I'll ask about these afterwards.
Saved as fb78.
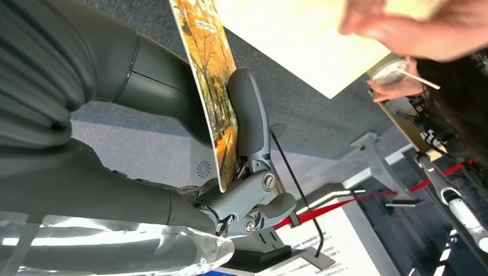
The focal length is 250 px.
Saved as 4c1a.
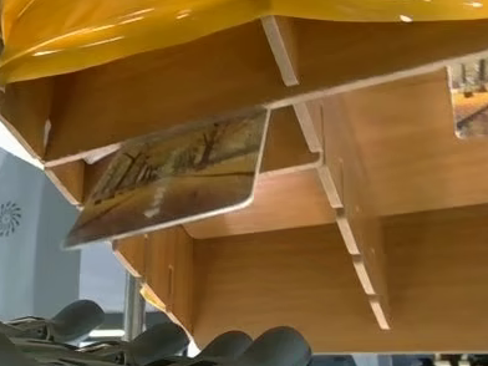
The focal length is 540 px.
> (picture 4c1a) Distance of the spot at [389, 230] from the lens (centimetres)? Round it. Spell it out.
Twenty-seven centimetres
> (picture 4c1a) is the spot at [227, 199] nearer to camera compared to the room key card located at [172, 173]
Yes
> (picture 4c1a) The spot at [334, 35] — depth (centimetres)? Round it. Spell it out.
Sixteen centimetres
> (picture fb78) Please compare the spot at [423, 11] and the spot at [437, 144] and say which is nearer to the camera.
The spot at [423, 11]
